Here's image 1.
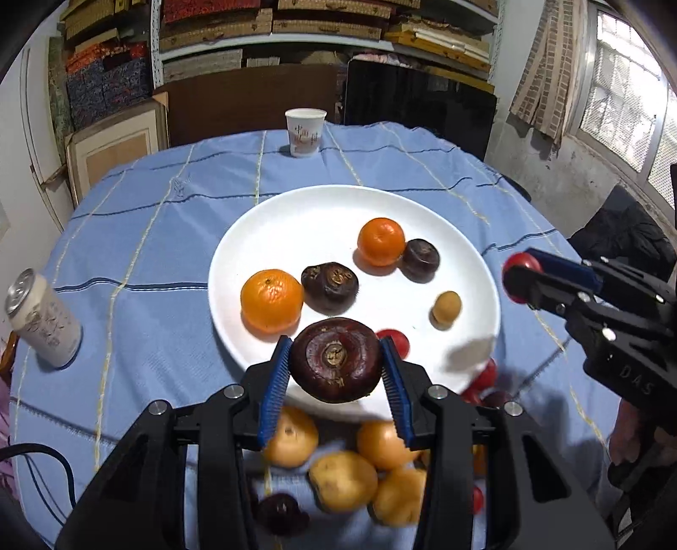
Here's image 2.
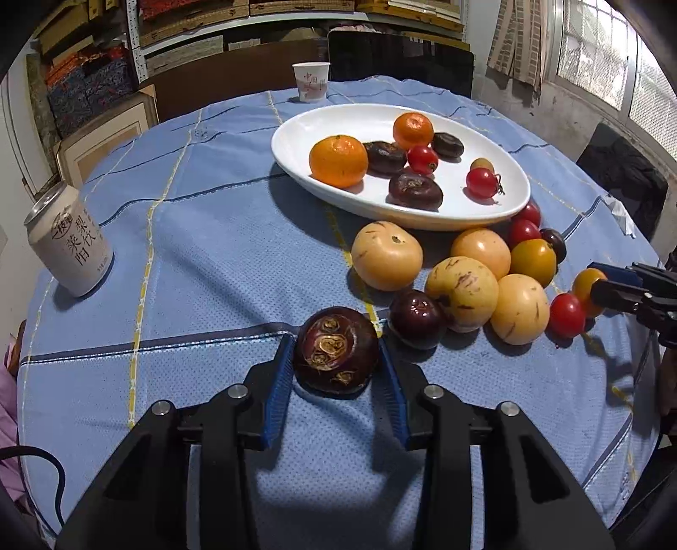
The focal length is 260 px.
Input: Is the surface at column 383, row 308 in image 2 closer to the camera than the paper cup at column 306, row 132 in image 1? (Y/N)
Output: Y
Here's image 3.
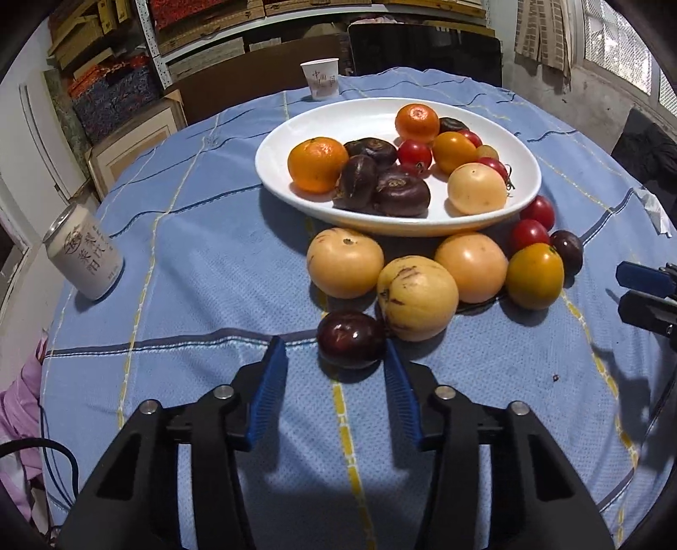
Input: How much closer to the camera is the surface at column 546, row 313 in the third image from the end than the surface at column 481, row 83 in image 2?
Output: 36.9 in
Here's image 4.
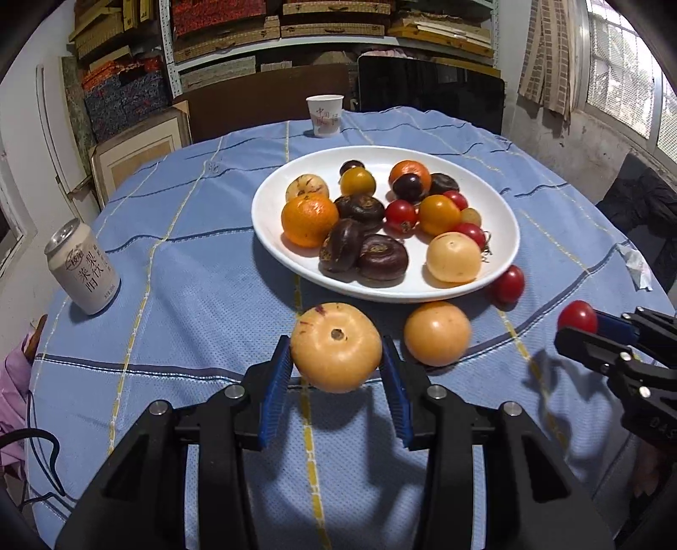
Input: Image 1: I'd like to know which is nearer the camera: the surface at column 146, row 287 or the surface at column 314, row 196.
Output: the surface at column 146, row 287
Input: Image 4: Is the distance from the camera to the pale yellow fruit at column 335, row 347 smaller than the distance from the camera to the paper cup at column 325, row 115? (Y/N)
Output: Y
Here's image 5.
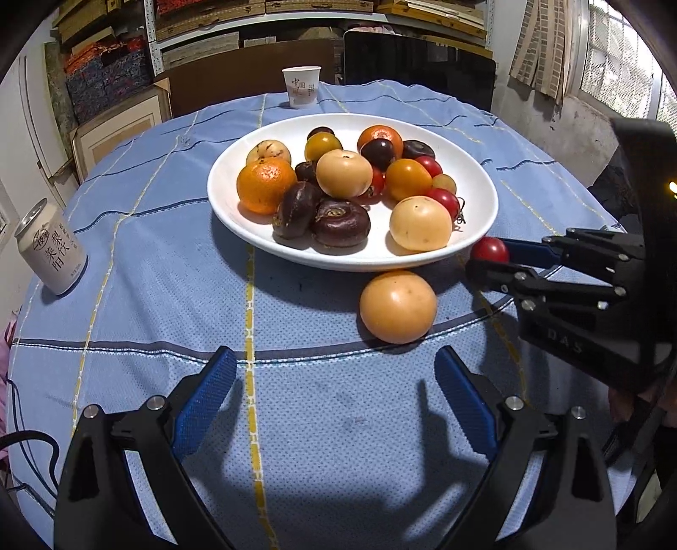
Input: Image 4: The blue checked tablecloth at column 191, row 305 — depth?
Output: 7.3 in
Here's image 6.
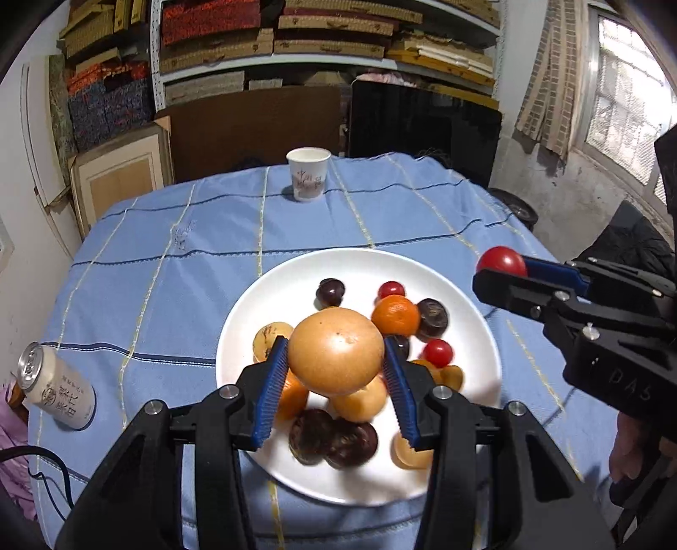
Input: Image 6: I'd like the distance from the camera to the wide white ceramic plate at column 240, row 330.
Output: 8.7 in
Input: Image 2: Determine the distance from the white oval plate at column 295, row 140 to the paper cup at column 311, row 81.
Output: 10.8 in
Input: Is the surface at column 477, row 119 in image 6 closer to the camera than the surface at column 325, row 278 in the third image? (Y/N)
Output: N
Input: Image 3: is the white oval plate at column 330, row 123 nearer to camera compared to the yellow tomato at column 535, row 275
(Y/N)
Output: N
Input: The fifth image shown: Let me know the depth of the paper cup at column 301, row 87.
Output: 15.0 in
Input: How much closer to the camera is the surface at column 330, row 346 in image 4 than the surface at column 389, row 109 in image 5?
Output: 12.3 in
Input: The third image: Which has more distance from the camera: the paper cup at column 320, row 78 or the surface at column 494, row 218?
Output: the paper cup at column 320, row 78
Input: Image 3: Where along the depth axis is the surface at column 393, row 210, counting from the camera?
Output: 6.2 in
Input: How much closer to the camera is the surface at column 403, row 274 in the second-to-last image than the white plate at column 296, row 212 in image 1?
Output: 5.5 in
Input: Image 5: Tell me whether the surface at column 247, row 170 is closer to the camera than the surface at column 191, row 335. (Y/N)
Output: N
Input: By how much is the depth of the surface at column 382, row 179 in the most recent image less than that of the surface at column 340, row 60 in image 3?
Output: 17.1 in
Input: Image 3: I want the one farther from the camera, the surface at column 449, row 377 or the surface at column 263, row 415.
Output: the surface at column 449, row 377
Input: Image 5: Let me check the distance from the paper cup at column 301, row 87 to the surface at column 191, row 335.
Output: 17.8 in
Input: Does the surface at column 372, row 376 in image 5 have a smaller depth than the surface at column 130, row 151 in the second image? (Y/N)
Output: Y
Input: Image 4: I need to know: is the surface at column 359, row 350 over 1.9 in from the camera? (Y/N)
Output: Y
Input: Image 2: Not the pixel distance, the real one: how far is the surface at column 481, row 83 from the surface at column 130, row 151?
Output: 76.5 in
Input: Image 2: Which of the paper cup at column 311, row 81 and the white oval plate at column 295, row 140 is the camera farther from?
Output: the paper cup
